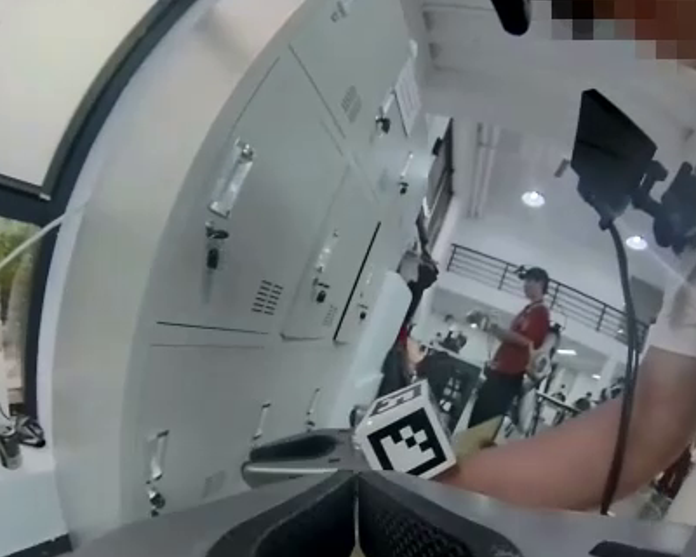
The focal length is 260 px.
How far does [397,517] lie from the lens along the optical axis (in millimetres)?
63

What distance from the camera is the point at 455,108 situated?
5.677 feet

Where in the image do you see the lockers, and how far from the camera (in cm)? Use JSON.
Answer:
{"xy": [260, 249], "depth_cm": 45.0}

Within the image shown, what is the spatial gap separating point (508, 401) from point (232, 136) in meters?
2.162

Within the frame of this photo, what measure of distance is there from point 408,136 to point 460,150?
5.121 meters

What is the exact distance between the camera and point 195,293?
13.83 inches

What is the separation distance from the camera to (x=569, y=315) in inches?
212.43

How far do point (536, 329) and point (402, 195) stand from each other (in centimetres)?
157.2

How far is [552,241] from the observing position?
569.1 cm

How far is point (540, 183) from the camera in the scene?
4946 mm

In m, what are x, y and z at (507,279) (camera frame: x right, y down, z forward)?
(3.918, -0.118, 6.018)

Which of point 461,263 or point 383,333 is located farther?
point 461,263

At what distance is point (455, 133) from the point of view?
4.710m

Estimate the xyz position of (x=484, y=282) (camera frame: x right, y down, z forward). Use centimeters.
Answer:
(339.7, 0.4, 621.8)

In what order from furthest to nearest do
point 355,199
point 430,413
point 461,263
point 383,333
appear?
1. point 461,263
2. point 383,333
3. point 355,199
4. point 430,413

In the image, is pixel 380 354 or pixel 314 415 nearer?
pixel 314 415

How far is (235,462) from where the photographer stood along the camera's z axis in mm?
506

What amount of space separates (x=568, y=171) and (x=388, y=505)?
6.332m
